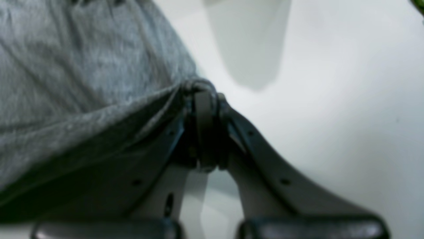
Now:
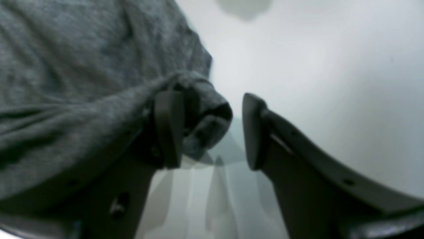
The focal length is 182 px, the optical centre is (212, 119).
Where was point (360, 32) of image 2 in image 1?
[364, 88]
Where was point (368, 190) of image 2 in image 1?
on the gripper
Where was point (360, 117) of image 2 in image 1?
[374, 178]
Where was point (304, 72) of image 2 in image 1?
[313, 133]
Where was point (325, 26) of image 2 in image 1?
[330, 84]
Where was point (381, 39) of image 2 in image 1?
[385, 92]
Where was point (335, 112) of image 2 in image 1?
[348, 173]
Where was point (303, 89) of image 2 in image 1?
[314, 151]
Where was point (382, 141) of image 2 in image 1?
[399, 203]
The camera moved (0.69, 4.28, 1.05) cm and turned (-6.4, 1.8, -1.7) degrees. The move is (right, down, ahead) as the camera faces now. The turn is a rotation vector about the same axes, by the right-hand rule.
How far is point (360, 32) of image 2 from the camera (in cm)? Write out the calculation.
Same point in image 1: (364, 88)
Lens distortion: small
With the camera's turn undone = (364, 88) rotated by (6.4, -1.8, 1.7) degrees = (359, 72)
Disparity in y = 72 - 32 = 40 px
Pixels from centre = 72 - 119 = -47 px
Depth = (focal length * move down - pixels from centre * move ahead) / disparity = (182 * 4.28 - (-47) * 1.05) / 40 = (778.96 - (-49.35)) / 40 = 828.31 / 40 = 20.7 cm
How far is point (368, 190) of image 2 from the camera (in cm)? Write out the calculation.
Same point in image 1: it moves with the camera, so can't triangulate
Depth by eye ~ 4.8 cm
